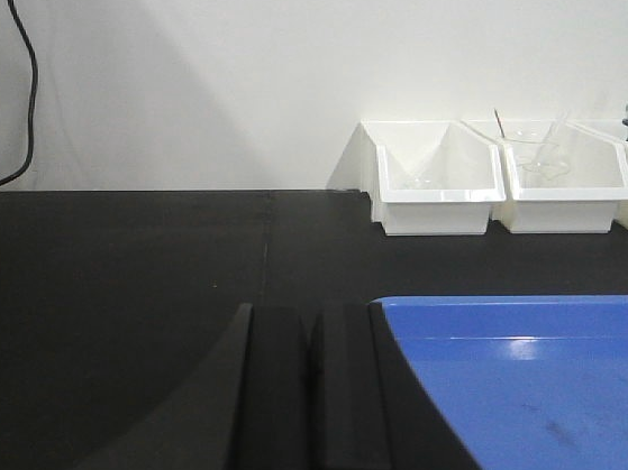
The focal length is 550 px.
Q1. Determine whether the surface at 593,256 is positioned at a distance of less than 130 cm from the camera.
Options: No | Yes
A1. Yes

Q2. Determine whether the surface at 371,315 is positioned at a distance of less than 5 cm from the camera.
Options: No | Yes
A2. No

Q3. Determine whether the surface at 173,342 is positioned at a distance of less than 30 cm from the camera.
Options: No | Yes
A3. No

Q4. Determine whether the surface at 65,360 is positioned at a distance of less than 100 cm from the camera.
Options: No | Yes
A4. Yes

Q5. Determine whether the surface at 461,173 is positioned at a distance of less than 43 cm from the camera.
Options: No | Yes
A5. No

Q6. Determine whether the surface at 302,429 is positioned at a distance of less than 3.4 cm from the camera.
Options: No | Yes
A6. No

